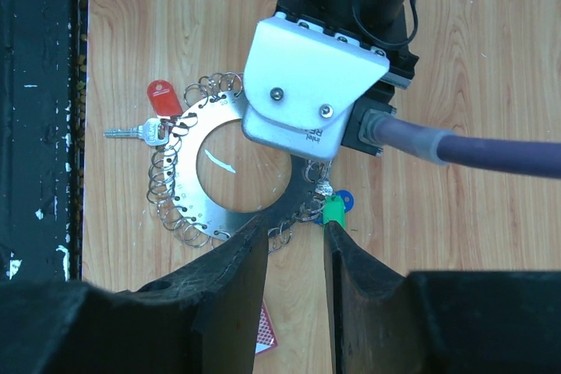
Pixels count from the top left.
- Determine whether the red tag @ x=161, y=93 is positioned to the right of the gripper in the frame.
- No
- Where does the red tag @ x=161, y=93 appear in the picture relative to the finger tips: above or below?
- Above
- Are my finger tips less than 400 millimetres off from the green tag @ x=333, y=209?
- Yes
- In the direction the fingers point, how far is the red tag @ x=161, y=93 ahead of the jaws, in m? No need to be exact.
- Approx. 0.17 metres
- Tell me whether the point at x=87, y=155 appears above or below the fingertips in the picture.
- Above
